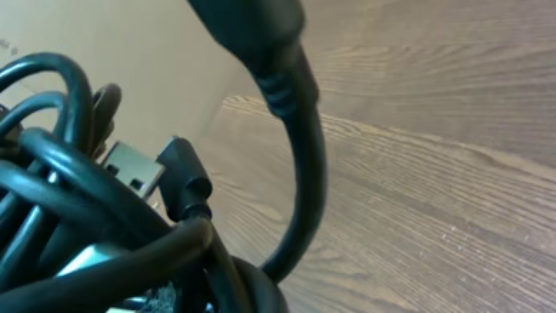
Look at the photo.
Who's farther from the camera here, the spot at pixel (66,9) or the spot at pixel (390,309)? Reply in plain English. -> Looking at the spot at pixel (66,9) and the spot at pixel (390,309), the one further back is the spot at pixel (66,9).
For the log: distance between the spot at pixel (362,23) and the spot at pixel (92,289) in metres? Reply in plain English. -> The spot at pixel (362,23) and the spot at pixel (92,289) are 0.743 m apart.
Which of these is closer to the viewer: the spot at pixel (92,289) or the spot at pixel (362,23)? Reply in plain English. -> Looking at the spot at pixel (92,289) and the spot at pixel (362,23), the camera sits closer to the spot at pixel (92,289).
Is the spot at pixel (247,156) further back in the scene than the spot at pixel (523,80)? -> yes
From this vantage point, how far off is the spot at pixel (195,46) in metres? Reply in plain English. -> The image puts the spot at pixel (195,46) at a depth of 1.025 m.
